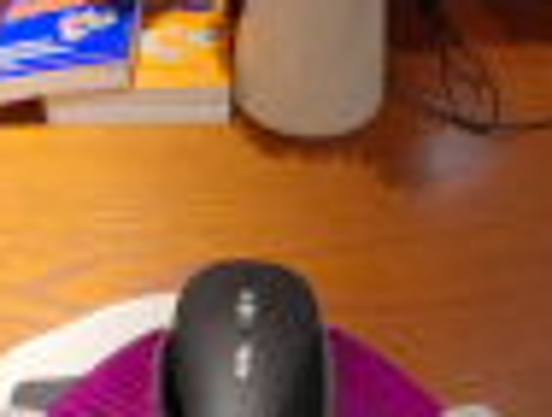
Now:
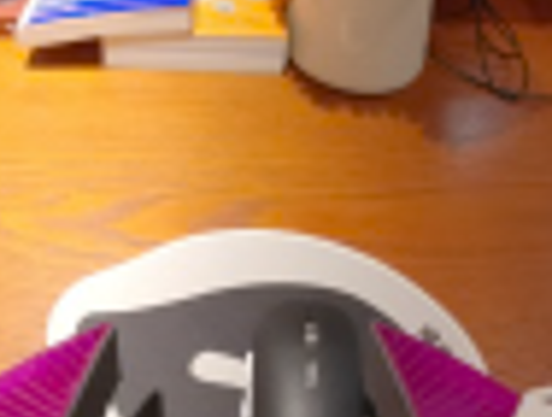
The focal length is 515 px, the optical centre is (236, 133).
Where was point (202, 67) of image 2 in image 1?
[147, 120]
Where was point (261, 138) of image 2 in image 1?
[203, 193]
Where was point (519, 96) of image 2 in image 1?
[490, 127]
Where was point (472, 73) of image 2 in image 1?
[437, 106]
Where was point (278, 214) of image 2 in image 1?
hidden
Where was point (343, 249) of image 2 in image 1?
hidden
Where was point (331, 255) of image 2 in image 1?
hidden
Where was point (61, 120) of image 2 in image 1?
[6, 181]
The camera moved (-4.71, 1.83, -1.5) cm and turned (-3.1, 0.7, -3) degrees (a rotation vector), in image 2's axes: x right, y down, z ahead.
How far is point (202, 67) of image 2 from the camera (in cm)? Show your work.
In image 1: (147, 120)
Lens distortion: small
With the camera's turn undone = (147, 120) rotated by (3.1, -0.7, 3) degrees = (142, 87)
Disparity in x = 142 - 202 = -60 px
Pixels from centre = 142 - 236 = -94 px
Depth = (focal length * move right - pixels from centre * move ahead) / disparity = (515 * (-4.71) - (-94) * (-1.5)) / (-60) = (-2425.65 - 141) / (-60) = -2566.65 / (-60) = 42.8 cm
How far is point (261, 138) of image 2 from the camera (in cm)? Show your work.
In image 1: (203, 193)
Lens distortion: small
With the camera's turn undone = (203, 193) rotated by (3.1, -0.7, 3) degrees = (194, 163)
Disparity in x = 194 - 261 = -67 px
Pixels from centre = 194 - 236 = -42 px
Depth = (focal length * move right - pixels from centre * move ahead) / disparity = (515 * (-4.71) - (-42) * (-1.5)) / (-67) = (-2425.65 - 63) / (-67) = -2488.65 / (-67) = 37.1 cm
